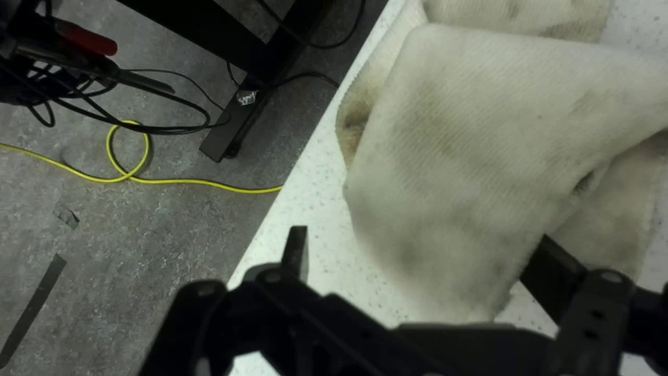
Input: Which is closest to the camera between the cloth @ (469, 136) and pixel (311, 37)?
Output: The cloth @ (469, 136) is closer.
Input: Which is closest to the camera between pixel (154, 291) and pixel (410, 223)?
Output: Pixel (410, 223) is closer.
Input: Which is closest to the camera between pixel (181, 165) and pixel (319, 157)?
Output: Pixel (319, 157) is closer.
